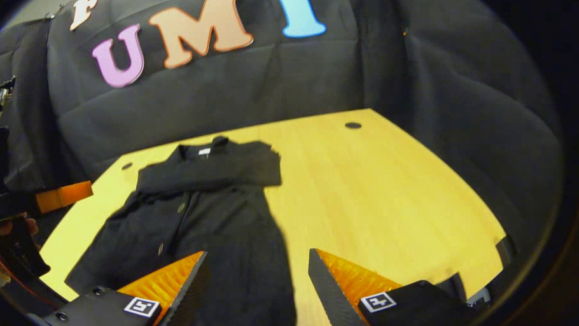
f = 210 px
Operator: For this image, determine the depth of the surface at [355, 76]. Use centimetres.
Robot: 74.0
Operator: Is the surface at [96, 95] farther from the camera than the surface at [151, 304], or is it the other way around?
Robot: surface at [96, 95]
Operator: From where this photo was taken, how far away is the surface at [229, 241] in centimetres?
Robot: 29.1
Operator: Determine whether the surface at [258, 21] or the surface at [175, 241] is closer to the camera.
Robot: surface at [175, 241]
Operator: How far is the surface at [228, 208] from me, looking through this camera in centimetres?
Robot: 35.9
